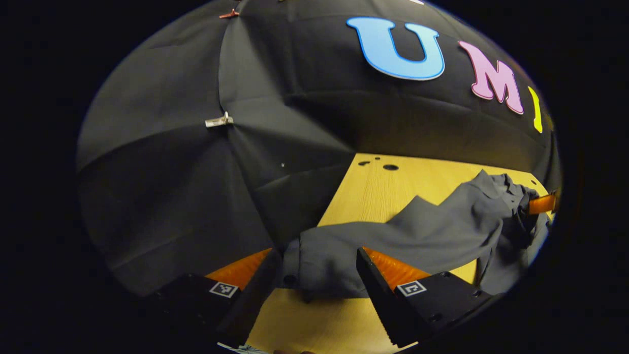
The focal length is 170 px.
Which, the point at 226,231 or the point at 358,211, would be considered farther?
the point at 226,231

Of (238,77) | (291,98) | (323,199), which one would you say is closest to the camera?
(238,77)

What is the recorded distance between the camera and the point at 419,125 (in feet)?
1.570

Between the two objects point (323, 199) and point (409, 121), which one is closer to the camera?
point (409, 121)

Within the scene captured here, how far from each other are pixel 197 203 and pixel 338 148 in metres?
0.548

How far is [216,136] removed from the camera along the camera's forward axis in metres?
0.431

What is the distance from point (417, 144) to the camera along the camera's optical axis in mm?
533

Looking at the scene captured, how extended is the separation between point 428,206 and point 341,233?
185 mm

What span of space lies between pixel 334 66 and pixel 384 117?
272 mm

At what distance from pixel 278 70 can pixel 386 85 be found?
39.3cm

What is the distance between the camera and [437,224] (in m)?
0.225

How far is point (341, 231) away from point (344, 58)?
0.572 meters

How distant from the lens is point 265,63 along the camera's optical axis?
45.5cm

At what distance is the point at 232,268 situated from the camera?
8.8 centimetres

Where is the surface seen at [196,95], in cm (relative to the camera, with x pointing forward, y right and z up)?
(33.2, -35.3, 28.0)

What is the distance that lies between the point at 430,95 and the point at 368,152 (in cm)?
36.9

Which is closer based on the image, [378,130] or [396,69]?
[396,69]

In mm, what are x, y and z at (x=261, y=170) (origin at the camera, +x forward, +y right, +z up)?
(579, -197, 29)

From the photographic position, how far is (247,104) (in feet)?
1.588

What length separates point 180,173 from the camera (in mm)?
331

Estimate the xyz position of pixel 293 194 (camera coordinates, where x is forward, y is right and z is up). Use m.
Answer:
(0.660, -0.087, -0.082)

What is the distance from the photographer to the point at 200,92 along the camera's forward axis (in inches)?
13.34

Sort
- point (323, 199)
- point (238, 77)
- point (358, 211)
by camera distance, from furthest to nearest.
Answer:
1. point (323, 199)
2. point (238, 77)
3. point (358, 211)
